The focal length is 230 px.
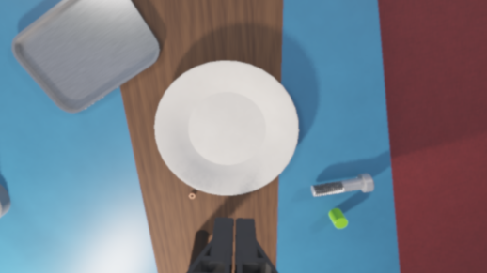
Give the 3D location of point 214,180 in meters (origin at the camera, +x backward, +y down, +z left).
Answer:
(-0.398, 0.074, 0.050)

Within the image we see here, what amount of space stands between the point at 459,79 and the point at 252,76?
1.142 metres

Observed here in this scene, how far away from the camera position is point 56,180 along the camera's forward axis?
0.402 m

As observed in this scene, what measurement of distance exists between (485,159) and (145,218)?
153.7 centimetres

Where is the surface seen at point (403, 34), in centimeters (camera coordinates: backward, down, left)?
(-92.7, -41.3, -63.6)

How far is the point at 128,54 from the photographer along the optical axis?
32.7cm

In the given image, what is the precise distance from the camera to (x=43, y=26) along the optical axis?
1.013ft

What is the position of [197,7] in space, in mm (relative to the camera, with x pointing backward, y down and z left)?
(-312, -179, 64)

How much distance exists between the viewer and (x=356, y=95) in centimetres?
36.9

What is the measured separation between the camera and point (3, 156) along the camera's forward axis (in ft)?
1.252

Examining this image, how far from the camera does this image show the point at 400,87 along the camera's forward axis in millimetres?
1008

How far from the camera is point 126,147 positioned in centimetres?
38.5

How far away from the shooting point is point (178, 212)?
1.434 feet

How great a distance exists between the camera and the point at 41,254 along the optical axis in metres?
0.461

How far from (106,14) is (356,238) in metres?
0.584
